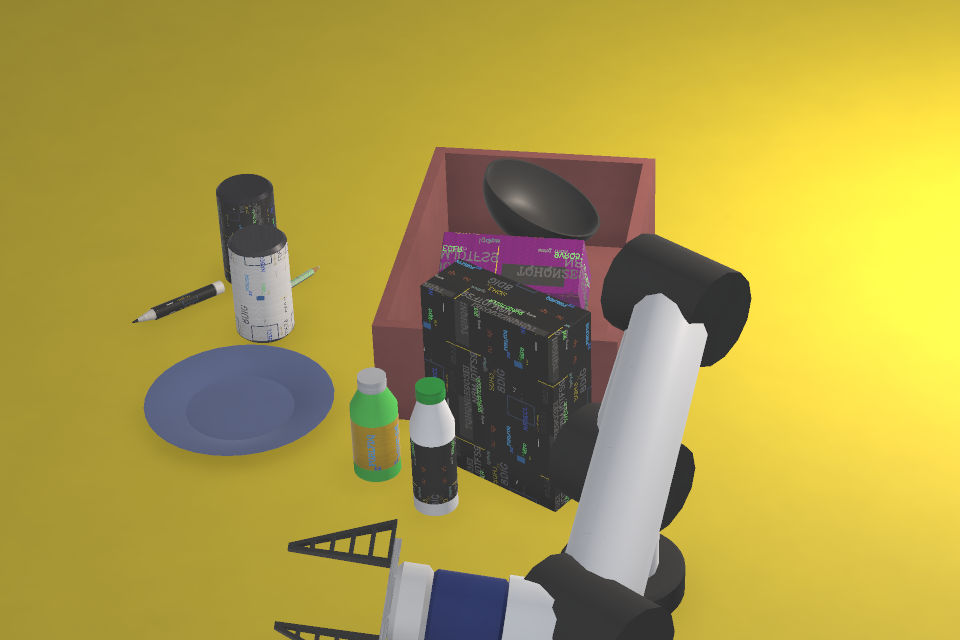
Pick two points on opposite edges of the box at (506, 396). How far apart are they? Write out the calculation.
True span ≈ 22.6 cm
Opposite edges: (505, 277), (507, 489)
Span in the image = √((507 - 505)² + (489 - 277)²) = 212 px
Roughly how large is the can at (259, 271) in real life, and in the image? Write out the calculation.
True span ≈ 13.3 cm
Opposite edges: (255, 225), (266, 342)
Span in the image = √((266 - 255)² + (342 - 225)²) = 118 px
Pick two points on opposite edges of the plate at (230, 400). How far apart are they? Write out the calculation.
True span ≈ 20.5 cm
Opposite edges: (145, 400), (333, 400)
Span in the image = 333 - 145 = 188 px
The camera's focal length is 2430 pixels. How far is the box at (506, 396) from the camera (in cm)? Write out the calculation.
Depth = focal length · true span / span in the image = 2430 · 22.6 / 212 = 259.0 cm
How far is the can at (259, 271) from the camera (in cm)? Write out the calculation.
Depth = focal length · true span / span in the image = 2430 · 13.3 / 118 = 273.9 cm
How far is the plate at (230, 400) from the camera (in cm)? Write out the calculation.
Depth = focal length · true span / span in the image = 2430 · 20.5 / 188 = 265.0 cm
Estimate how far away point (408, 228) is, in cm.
271.4
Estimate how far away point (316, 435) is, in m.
2.598
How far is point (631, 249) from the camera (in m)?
2.241
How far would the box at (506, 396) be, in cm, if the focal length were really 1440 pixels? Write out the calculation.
Depth = focal length · true span / span in the image = 1440 · 22.6 / 212 = 153.5 cm
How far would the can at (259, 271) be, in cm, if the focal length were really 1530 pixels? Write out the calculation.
Depth = focal length · true span / span in the image = 1530 · 13.3 / 118 = 172.4 cm
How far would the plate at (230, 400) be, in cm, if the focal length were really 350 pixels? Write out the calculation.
Depth = focal length · true span / span in the image = 350 · 20.5 / 188 = 38.2 cm
